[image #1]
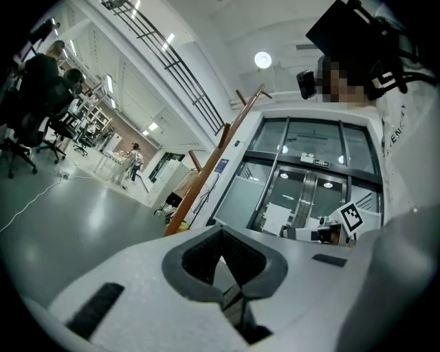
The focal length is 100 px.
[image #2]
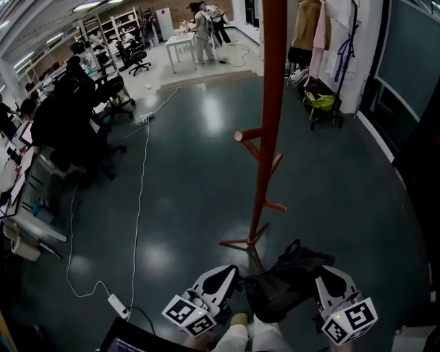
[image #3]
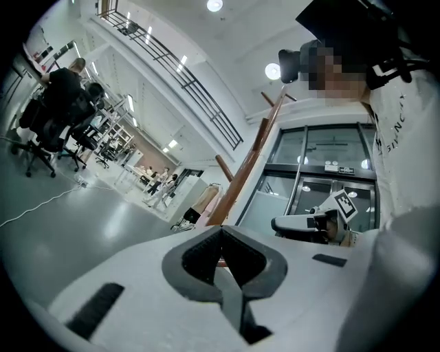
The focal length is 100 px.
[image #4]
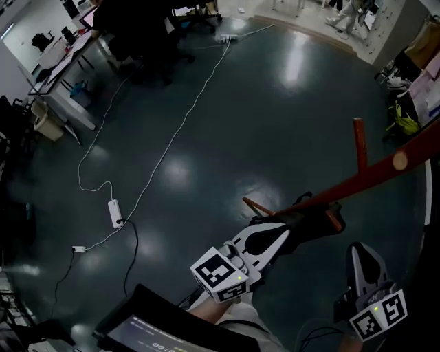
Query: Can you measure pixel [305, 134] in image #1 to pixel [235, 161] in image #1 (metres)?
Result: 2.38
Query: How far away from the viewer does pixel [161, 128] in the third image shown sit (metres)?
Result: 4.14
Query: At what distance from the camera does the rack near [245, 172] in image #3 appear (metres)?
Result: 0.26
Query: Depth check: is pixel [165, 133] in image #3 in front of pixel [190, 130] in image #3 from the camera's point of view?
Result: No.
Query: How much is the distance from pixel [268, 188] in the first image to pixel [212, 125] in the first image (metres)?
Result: 2.91
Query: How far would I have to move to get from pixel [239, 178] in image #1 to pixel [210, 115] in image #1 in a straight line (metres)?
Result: 2.50
